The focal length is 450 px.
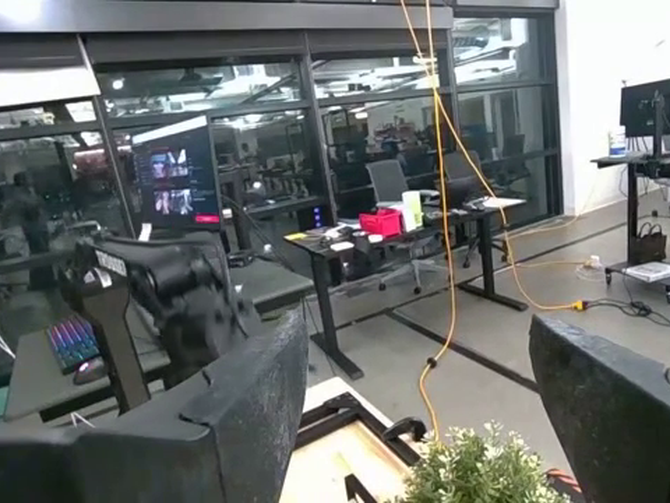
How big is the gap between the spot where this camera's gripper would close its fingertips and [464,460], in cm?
39.9

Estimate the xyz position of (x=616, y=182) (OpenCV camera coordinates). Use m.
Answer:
(3.677, -0.906, 5.511)

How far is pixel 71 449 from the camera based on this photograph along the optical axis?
0.04 m

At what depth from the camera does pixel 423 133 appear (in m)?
4.44

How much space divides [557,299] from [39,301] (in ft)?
12.39

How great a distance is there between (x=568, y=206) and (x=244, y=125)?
161.67 inches

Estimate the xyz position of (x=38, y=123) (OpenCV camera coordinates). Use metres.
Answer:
(-1.961, -0.852, 3.218)

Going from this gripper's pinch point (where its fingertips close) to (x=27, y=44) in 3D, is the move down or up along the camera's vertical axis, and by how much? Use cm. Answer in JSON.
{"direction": "up", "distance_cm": 130.2}

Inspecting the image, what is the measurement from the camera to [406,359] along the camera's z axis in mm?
2859

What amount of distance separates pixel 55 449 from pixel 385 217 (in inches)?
105.67

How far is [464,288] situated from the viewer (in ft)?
12.45

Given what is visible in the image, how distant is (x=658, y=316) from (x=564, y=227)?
252.6cm

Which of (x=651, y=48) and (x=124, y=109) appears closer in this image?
(x=124, y=109)

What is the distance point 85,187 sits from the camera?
3425mm

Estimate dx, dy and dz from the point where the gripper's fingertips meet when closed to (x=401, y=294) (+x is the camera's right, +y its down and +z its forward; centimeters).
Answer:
(57.2, 35.5, 383.2)

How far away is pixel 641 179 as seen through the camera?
135.74 inches

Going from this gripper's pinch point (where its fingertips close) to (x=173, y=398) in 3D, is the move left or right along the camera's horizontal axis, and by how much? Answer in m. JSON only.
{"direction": "left", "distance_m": 0.046}

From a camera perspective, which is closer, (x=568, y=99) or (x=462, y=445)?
(x=462, y=445)

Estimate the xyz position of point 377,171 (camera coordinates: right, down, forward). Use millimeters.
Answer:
(352, -643, 3607)

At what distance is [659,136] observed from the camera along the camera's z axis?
2754 millimetres

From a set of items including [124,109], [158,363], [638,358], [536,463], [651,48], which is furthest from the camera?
[651,48]

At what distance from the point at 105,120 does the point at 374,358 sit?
8.232ft

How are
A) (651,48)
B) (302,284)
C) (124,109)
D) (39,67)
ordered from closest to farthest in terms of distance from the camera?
1. (302,284)
2. (39,67)
3. (124,109)
4. (651,48)

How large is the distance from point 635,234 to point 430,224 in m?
1.88

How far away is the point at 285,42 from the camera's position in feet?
12.23

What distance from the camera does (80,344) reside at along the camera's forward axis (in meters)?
1.29
